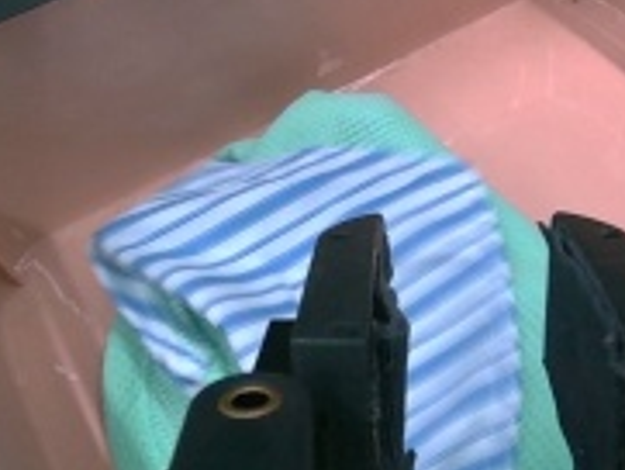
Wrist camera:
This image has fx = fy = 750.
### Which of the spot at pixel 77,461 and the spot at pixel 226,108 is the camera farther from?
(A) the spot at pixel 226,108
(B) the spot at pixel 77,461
A

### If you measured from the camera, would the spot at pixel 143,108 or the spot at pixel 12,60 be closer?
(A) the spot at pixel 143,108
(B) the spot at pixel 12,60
B

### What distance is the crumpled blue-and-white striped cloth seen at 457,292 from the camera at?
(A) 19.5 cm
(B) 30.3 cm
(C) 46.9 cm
A

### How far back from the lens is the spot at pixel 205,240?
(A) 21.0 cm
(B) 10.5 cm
A

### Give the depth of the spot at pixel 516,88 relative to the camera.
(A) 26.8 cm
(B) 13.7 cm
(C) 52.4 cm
A

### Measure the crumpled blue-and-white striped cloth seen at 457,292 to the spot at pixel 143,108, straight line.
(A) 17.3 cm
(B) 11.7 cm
B

